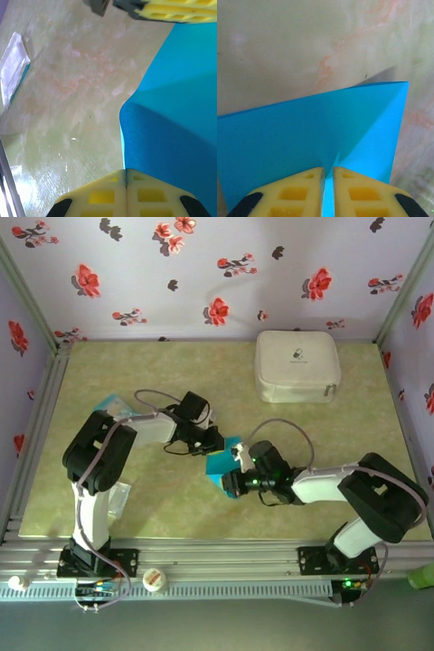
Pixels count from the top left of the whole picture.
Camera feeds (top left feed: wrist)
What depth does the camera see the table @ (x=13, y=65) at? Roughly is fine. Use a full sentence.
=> The distance between the lens and the table @ (x=13, y=65) is 13 inches.
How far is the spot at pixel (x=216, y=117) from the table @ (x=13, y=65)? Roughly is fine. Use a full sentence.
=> The 3D distance between the spot at pixel (x=216, y=117) and the table @ (x=13, y=65) comes to 13 inches.
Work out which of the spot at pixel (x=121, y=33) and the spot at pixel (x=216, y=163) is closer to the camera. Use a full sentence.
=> Depth-wise, of the spot at pixel (x=121, y=33) and the spot at pixel (x=216, y=163), the nearer is the spot at pixel (x=216, y=163).
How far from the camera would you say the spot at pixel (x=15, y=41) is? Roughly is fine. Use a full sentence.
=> Along the camera's viewing axis, the spot at pixel (x=15, y=41) is 14 inches out.
